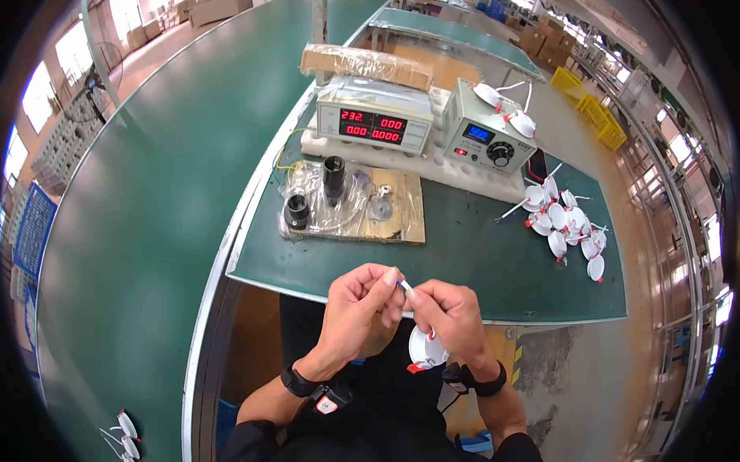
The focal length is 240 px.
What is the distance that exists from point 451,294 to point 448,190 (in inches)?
12.75

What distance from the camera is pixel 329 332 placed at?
0.825ft

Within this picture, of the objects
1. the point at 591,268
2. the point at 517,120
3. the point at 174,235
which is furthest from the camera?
the point at 174,235

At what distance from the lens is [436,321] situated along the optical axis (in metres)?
0.25

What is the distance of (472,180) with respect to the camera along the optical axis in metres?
0.51

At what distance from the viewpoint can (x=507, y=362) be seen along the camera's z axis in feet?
3.46

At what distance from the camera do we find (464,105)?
425mm

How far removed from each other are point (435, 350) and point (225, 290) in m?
0.41

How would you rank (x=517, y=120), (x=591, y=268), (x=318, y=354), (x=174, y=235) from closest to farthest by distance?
(x=318, y=354)
(x=517, y=120)
(x=591, y=268)
(x=174, y=235)

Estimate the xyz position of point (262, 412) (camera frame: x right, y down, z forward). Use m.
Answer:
(-0.160, 0.271, 0.258)

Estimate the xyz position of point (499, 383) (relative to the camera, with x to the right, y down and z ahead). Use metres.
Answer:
(0.187, 0.222, 0.262)

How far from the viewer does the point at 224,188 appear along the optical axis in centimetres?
169.4

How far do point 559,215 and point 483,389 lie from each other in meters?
0.50

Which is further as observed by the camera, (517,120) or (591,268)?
(591,268)

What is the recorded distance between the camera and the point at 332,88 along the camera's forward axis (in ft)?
1.28

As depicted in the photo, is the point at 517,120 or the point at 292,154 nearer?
the point at 517,120

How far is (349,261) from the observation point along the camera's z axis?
43.3 centimetres

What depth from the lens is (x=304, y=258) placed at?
42.6cm

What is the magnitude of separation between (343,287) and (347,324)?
0.05 m

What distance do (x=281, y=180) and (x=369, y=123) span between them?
0.722 feet

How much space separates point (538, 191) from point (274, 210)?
622mm

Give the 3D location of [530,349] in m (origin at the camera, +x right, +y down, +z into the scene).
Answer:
(0.977, 0.725, 1.100)

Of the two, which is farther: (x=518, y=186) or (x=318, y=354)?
(x=518, y=186)
